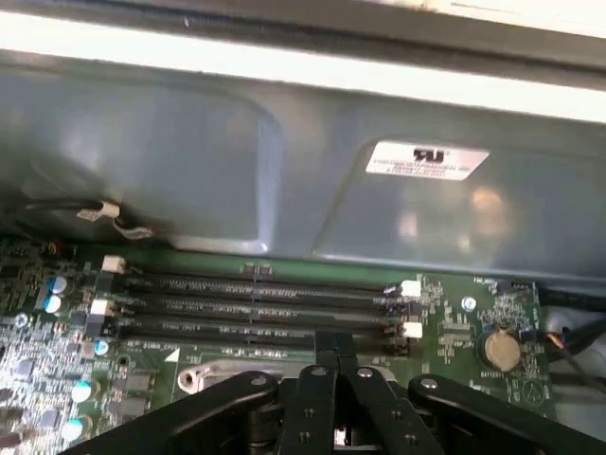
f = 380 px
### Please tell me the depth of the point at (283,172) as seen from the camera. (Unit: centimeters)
Around 11.4 cm.

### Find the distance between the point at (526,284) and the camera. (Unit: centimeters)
Around 21.5 cm.

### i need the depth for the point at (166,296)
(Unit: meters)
Around 0.189 m.

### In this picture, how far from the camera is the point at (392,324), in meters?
Around 0.189 m.

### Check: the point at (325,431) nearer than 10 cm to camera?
Yes.

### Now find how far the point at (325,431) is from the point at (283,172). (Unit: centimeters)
Around 7.1 cm.

